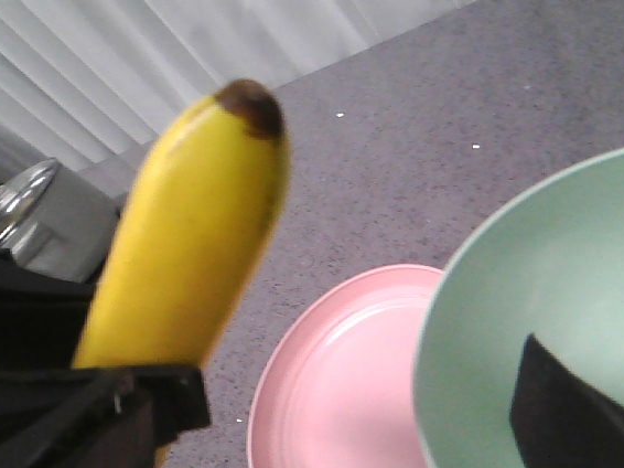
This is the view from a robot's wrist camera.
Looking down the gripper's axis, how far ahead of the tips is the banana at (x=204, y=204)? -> 0.025 meters
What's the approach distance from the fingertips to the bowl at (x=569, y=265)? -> 0.174 meters
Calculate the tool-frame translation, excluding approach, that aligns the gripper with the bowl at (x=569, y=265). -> right: 0.130 meters / down: 0.038 meters
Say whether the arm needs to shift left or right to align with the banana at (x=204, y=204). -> left
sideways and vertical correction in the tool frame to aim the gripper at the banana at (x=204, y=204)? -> left: 0.030 meters / up: 0.036 meters
